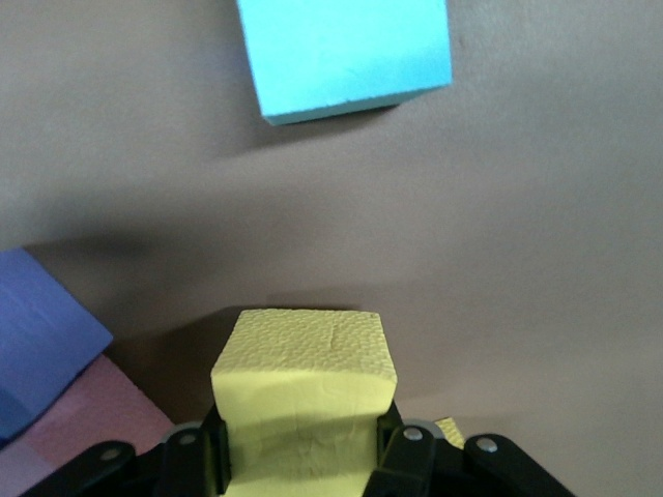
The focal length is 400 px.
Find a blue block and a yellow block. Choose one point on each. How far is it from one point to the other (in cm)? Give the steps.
Blue block: pixel (344, 54), depth: about 11.6 cm
Yellow block: pixel (303, 398), depth: about 12.0 cm
Gap in the image plane: about 10.2 cm
Depth gap = 12.0 - 11.6 = 0.4 cm
Straight-line distance = sqrt(gap in the image plane^2 + depth gap^2) = sqrt(10.2^2 + 0.4^2) = 10.2 cm
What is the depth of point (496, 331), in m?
0.211
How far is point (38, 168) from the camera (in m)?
0.173
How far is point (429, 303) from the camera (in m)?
0.204
